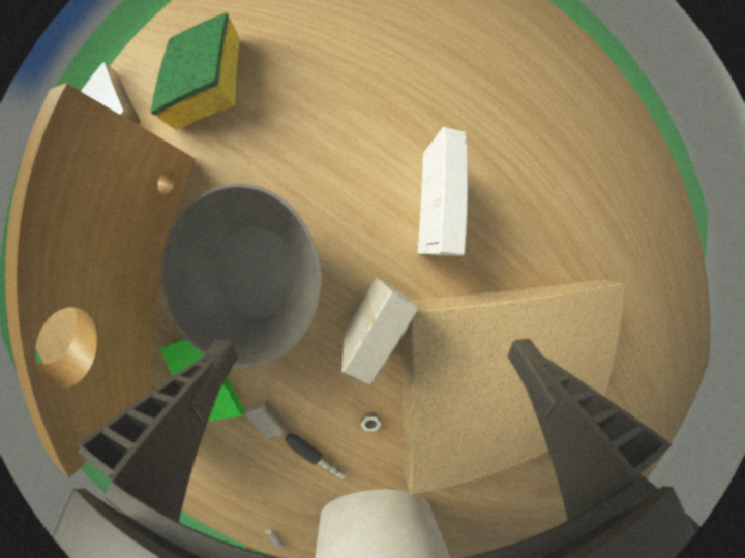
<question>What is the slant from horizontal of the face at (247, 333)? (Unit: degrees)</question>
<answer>About 54°</answer>
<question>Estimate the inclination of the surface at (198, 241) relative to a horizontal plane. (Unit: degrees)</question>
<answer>About 59°</answer>
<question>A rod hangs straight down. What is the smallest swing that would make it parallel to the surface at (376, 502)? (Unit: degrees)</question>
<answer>About 2°</answer>
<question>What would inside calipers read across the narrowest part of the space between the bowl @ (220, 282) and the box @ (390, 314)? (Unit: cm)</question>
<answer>About 2.1 cm</answer>
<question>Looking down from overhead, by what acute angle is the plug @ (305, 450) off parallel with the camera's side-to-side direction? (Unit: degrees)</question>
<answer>About 49°</answer>
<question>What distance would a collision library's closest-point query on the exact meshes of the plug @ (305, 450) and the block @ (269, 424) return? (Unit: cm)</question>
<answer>About 0.5 cm</answer>
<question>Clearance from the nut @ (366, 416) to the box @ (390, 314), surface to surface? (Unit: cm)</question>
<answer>About 5.7 cm</answer>
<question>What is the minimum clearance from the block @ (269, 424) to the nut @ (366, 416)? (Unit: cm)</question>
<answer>About 5.5 cm</answer>
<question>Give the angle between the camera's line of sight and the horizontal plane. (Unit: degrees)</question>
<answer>About 83°</answer>
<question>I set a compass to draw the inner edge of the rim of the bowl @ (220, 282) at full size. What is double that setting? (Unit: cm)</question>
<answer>About 9.1 cm</answer>
